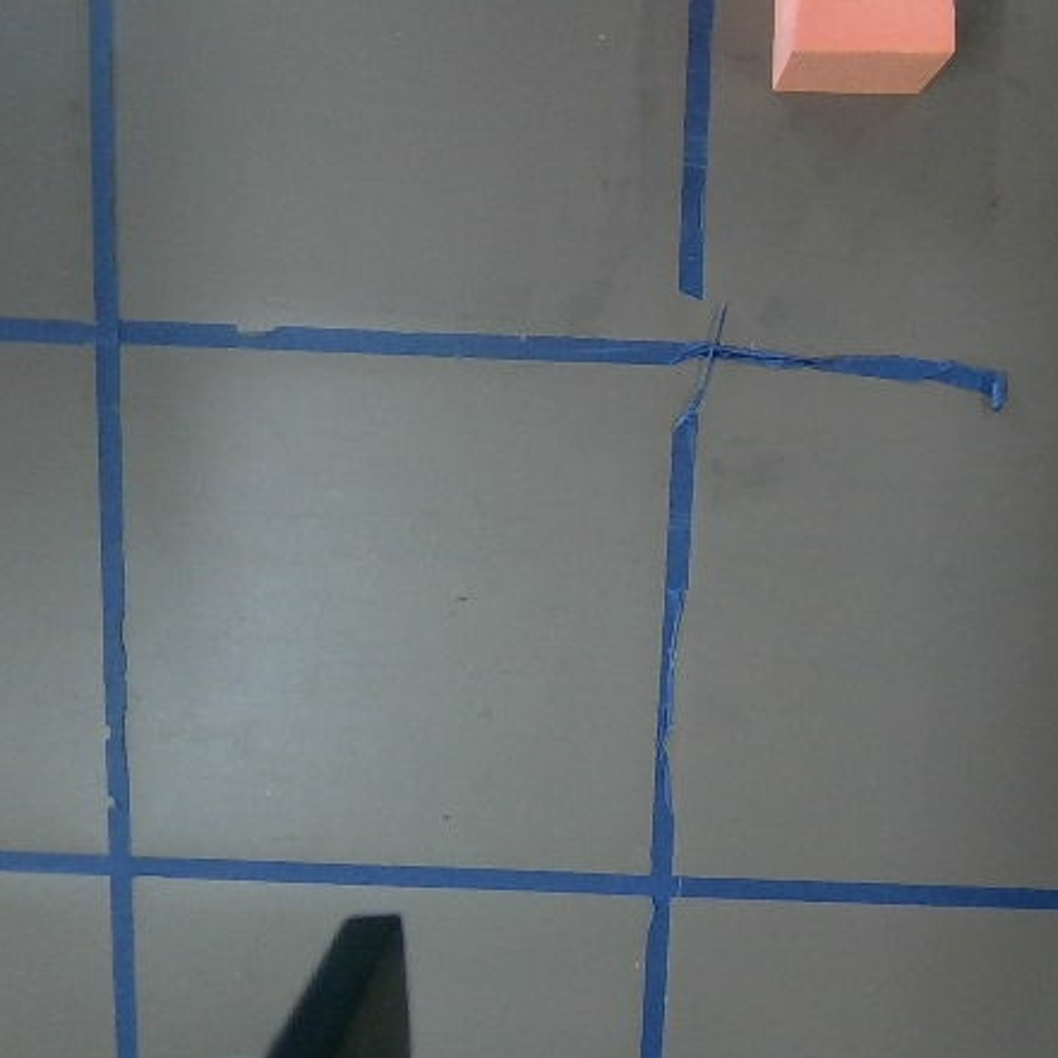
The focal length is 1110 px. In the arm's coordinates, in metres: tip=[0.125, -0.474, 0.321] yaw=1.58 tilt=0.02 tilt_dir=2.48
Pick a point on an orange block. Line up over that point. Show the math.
Orange block: at (860, 17)
Spot straight below the gripper: (680, 600)
Offset right in the picture: about 0.067 m
Offset up in the picture: about 0.216 m
Picture right, in the arm's axes = (cos(yaw), sin(yaw)) = (cos(1.58), sin(1.58)) = (-0.009, 1.000)
Picture up, in the arm's axes = (-sin(yaw), cos(yaw)) = (-1.000, -0.009)
Move = offset right * picture right + offset up * picture up = 0.067 * (-0.009, 1.000) + 0.216 * (-1.000, -0.009) = (-0.217, 0.065) m
Goal = tip + move = (0.125, -0.474) + (-0.217, 0.065) = (-0.092, -0.409) m
Distance to move = sqrt((-0.217)^2 + 0.065^2) = 0.227 m
Lined up before moving (within 0.02 m)? 0.227 >= 0.02, so no
